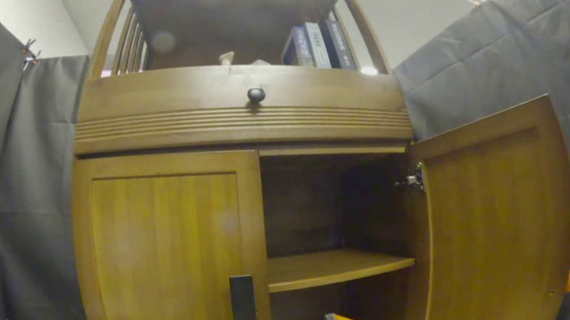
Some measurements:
From the look of it, point <319, 305> is 71.6 centimetres from the camera.
From the look of it, point <404, 185> is 52.3 centimetres from the camera.
From the look of it, point <260, 318> is 34.4 centimetres from the camera.
From the look of it, point <258, 168> is 40.9 centimetres from the camera.
From the look of it, point <140, 199> is 34.4 centimetres from the camera.
From the look of it, point <401, 205> is 53.3 centimetres from the camera.
From the look of it, point <143, 266> is 31.9 centimetres from the camera.
Straight-line distance, point <404, 185> to point <260, 318>: 38.9 centimetres.
